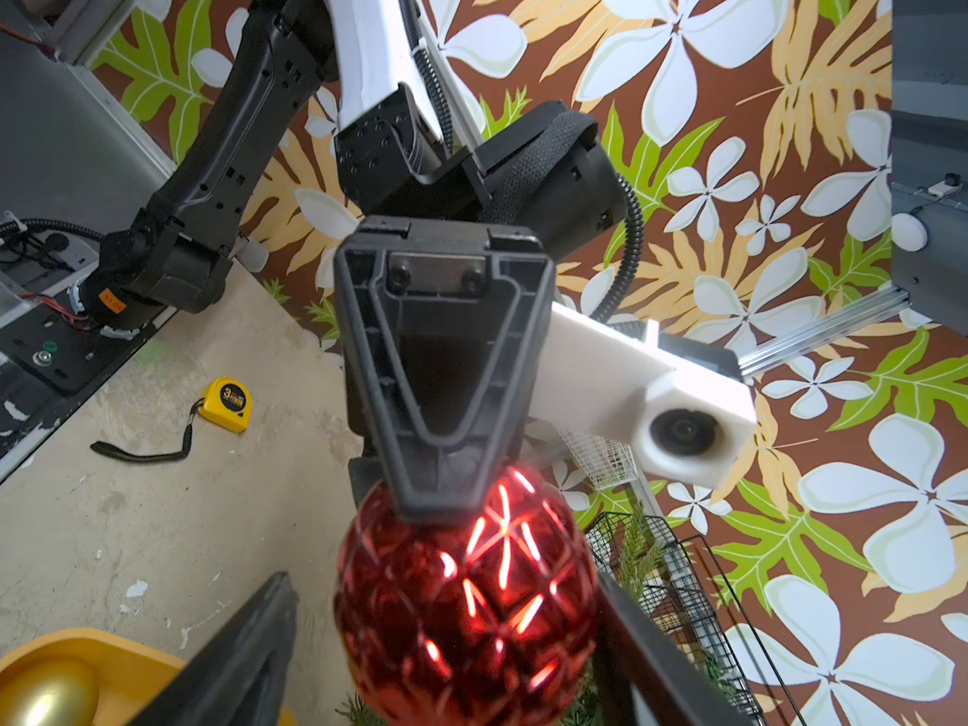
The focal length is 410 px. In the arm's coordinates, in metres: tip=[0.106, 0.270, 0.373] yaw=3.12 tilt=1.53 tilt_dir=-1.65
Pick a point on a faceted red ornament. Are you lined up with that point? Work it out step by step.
Faceted red ornament: at (463, 609)
Where the gripper would land if it went straight down: (442, 595)
Gap right in the picture ≈ -0.018 m, after correcting for the viewing angle (in raw pixels, the point is right of the landing spot)
Gap up in the picture ≈ -0.016 m
Picture right, in the arm's axes = (cos(yaw), sin(yaw)) = (cos(3.12), sin(3.12)) = (-1.000, 0.022)
Picture up, in the arm's axes = (-sin(yaw), cos(yaw)) = (-0.022, -1.000)
Move = gap right · picture right + gap up · picture up = -0.018 · (-1.000, 0.022) + (-0.016) · (-0.022, -1.000) = (0.018, 0.016) m
Goal = tip + move = (0.106, 0.270) + (0.018, 0.016) = (0.124, 0.286) m
Length of the move = √(0.018² + 0.016²) = 0.024 m
Lined up (within 0.02 m)? 0.024 ≥ 0.02, so no
